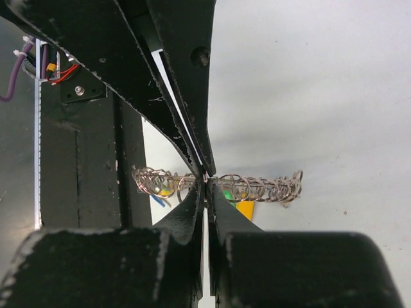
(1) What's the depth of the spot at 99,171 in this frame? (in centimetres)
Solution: It's about 35.9 centimetres away.
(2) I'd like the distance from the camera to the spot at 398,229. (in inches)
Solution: Close to 12.2 inches.
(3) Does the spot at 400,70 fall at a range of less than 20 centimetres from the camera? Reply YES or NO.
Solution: NO.
